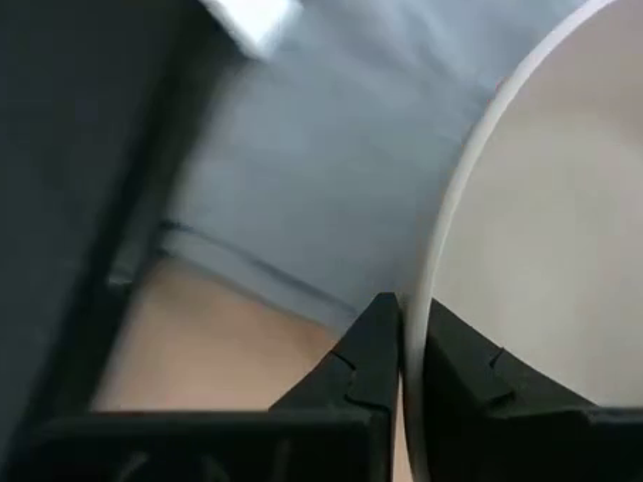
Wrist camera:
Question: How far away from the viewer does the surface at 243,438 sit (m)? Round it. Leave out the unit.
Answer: 0.03

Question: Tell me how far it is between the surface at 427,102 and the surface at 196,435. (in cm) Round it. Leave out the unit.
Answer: 19

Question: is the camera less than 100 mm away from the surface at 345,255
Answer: no

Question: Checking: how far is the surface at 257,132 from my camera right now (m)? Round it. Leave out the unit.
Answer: 0.18

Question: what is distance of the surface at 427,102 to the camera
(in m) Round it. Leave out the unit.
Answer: 0.20

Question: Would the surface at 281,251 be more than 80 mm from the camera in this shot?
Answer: yes

